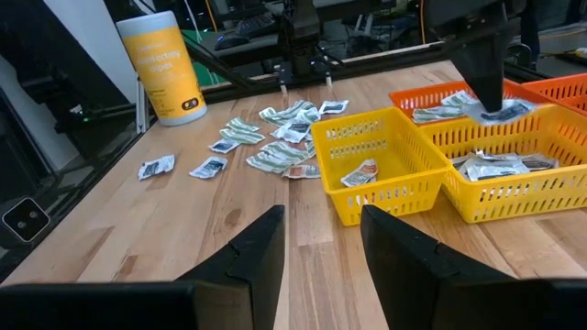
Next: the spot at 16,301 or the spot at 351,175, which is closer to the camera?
spot at 16,301
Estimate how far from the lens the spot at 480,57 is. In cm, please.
26.4
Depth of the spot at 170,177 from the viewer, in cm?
44.8
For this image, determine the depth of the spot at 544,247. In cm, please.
23.7
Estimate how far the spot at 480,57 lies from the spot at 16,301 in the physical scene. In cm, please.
32.2
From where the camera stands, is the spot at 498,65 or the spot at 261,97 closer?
spot at 498,65
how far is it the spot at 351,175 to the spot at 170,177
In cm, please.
27.2
